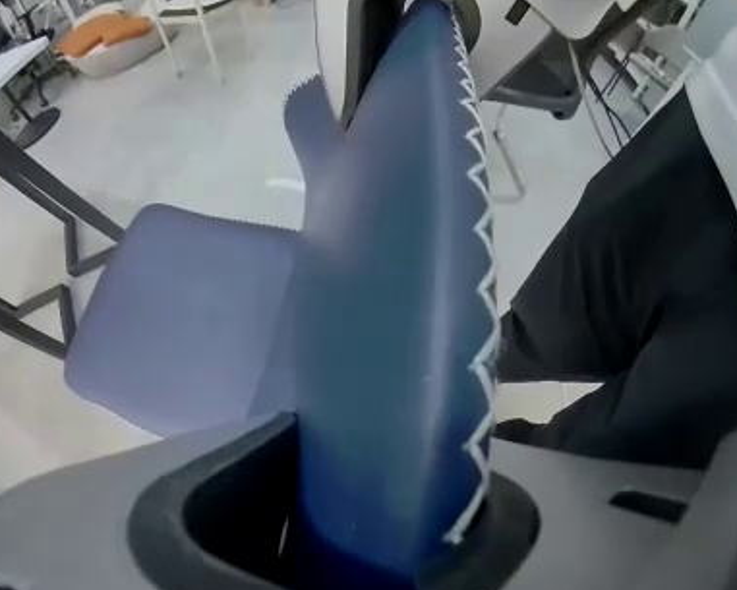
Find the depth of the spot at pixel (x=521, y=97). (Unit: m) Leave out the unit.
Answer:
0.754
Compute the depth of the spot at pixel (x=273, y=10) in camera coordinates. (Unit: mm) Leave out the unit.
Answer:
1674
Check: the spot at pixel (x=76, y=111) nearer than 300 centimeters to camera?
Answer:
Yes
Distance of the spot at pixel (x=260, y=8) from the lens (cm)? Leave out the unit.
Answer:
168.6
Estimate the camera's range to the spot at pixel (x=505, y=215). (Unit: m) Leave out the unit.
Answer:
1.118
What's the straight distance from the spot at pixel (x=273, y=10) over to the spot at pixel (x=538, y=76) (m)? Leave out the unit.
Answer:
2.251
